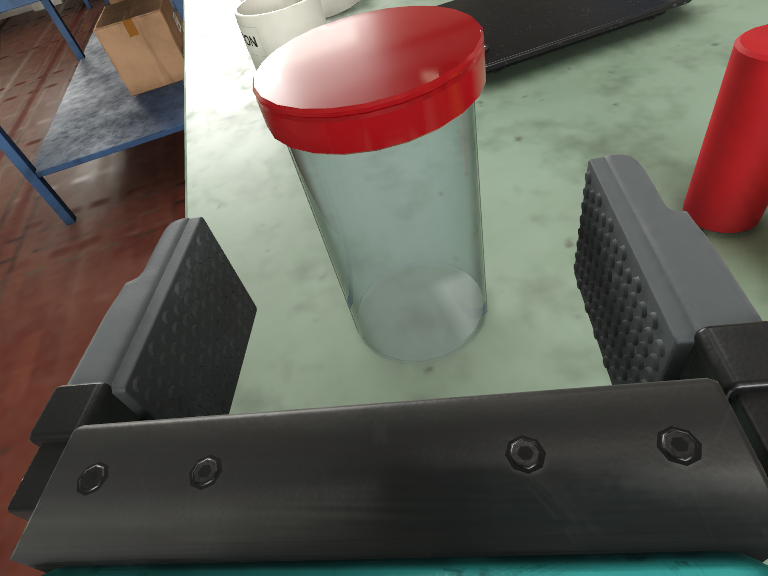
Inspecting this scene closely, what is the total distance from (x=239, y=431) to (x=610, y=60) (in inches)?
17.28

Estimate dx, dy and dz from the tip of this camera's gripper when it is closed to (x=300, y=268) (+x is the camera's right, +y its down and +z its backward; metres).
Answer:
(-0.055, 0.000, -0.165)

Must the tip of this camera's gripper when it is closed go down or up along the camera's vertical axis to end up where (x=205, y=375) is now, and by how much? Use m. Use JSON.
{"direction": "down", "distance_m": 0.033}

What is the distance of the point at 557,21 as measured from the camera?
425mm

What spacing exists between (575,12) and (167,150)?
236.2 centimetres

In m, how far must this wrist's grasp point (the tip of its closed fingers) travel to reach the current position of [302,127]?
0.047

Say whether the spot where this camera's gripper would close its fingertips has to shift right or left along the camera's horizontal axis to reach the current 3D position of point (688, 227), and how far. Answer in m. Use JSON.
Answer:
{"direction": "right", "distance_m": 0.053}

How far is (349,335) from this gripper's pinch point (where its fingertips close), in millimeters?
128

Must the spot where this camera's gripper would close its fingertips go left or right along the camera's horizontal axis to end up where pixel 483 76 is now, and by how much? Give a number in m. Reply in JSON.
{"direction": "right", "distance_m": 0.028}

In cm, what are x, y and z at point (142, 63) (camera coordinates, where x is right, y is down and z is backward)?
(-110.5, -102.7, -220.3)

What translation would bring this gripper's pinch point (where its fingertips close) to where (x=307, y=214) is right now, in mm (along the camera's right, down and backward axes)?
(-56, -39, -201)

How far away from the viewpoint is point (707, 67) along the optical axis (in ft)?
1.182

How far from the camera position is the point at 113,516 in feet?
0.214

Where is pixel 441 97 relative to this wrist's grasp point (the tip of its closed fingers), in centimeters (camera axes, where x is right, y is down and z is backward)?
(1.3, -4.3, -0.8)

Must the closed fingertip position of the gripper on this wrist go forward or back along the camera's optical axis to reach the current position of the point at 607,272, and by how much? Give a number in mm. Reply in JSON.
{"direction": "back", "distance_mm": 28}

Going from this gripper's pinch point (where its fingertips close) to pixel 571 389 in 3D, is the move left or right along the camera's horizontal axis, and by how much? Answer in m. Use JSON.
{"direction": "right", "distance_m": 0.022}

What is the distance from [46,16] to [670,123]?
22.306ft

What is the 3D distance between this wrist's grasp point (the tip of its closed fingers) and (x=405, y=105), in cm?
4.0

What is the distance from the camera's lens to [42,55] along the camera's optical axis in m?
4.107

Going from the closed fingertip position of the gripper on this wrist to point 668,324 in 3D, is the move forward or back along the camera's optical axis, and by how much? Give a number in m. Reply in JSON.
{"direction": "back", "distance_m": 0.054}
